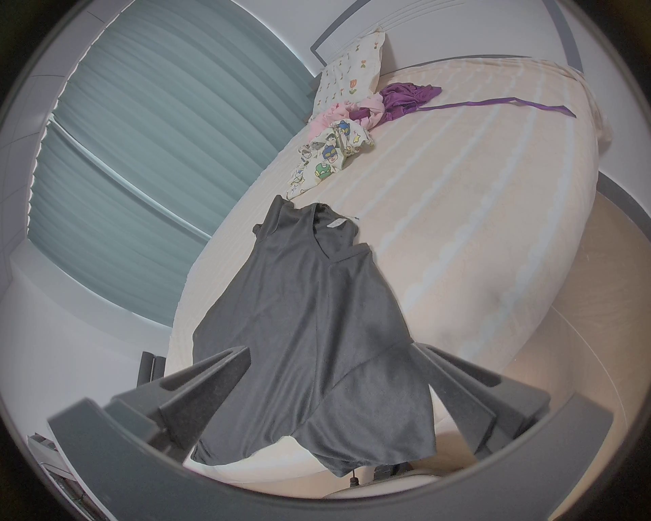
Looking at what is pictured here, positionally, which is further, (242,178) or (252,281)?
(242,178)

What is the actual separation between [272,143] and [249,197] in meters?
0.78

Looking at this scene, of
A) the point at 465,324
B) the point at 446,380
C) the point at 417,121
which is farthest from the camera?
the point at 417,121

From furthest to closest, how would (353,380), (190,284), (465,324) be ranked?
1. (190,284)
2. (353,380)
3. (465,324)

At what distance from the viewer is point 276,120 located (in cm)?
127.1

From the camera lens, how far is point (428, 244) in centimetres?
18.4

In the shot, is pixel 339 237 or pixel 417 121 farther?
pixel 417 121

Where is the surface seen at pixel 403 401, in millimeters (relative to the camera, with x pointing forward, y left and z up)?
(126, -72, -128)

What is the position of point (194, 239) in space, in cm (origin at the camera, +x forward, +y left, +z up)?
(151.0, 131.4, 21.2)

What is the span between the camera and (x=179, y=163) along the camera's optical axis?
1.11 metres

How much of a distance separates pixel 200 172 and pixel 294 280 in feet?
5.26

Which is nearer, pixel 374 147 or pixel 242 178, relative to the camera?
pixel 374 147

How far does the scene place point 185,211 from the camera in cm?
134.1

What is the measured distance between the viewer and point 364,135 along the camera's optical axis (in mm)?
327

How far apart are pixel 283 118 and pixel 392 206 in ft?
5.38

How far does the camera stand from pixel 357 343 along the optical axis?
17.7cm

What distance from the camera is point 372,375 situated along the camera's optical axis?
0.492ft

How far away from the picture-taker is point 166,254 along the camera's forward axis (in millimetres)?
1441

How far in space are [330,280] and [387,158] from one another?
27.3 centimetres

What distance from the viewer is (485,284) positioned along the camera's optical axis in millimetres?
128

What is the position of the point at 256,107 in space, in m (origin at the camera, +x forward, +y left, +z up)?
(1.133, 0.580, 1.297)

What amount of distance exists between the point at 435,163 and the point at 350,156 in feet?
0.80

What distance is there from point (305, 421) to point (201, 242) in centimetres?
190.2
